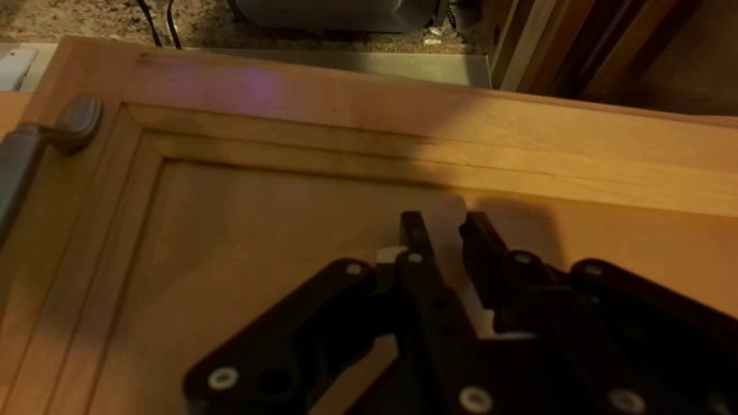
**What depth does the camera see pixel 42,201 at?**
140 millimetres, roughly.

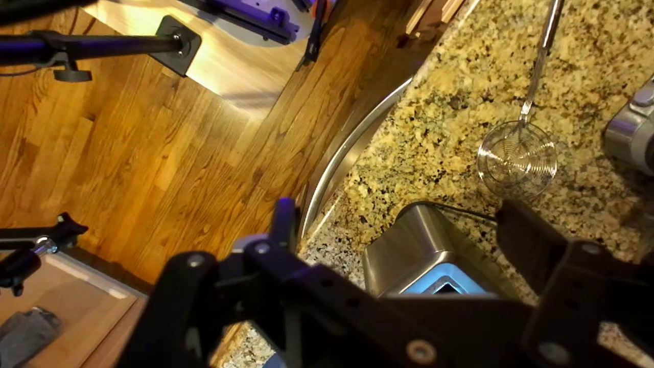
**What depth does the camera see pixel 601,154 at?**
697 millimetres, roughly.

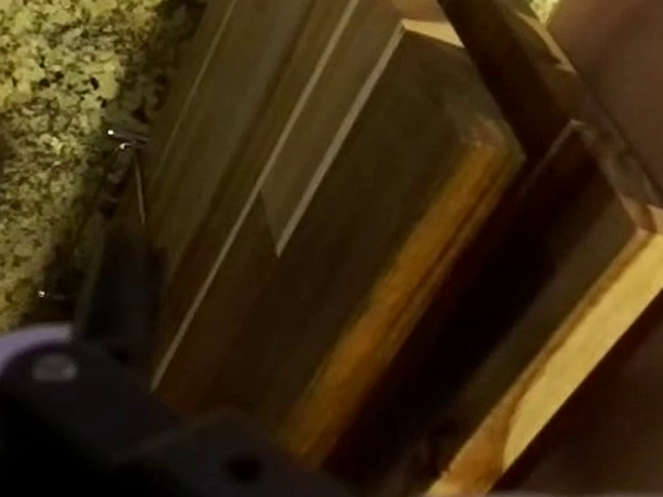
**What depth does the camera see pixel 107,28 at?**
641 millimetres, roughly.

